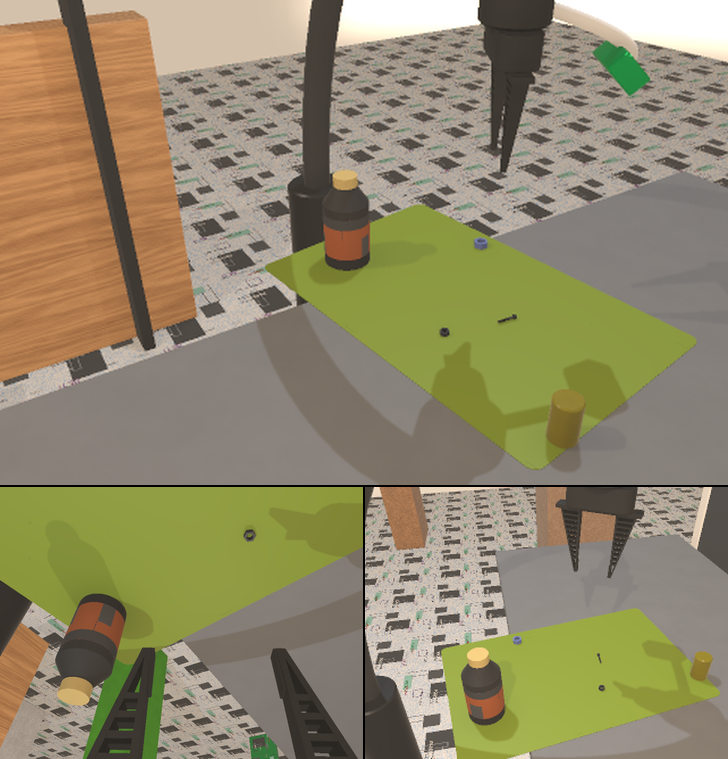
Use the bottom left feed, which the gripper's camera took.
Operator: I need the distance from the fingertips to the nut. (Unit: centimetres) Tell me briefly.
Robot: Approximately 19.6 centimetres.
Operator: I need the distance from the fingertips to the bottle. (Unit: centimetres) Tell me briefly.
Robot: Approximately 20.1 centimetres.
